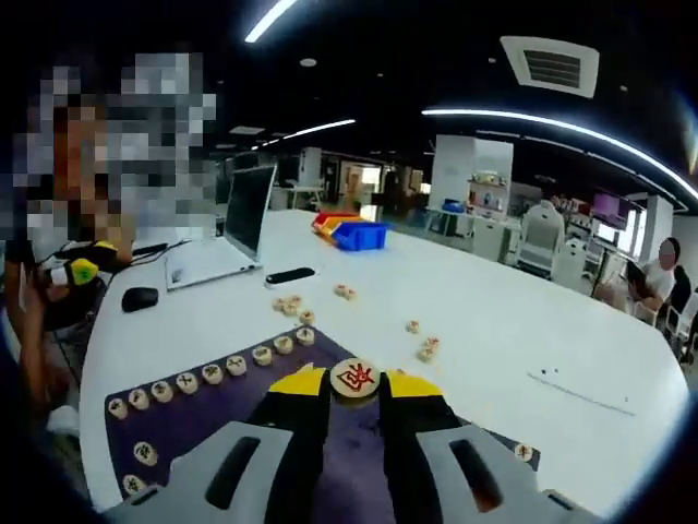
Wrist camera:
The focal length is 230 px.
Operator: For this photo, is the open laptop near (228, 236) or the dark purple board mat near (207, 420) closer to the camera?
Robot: The dark purple board mat is closer to the camera.
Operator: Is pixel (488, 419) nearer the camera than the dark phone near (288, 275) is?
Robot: Yes
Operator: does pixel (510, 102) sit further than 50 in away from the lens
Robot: Yes
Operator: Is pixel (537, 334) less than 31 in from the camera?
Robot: Yes
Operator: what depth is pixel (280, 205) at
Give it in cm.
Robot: That's 560.0 cm.
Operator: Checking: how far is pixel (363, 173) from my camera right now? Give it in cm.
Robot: About 532.1 cm.
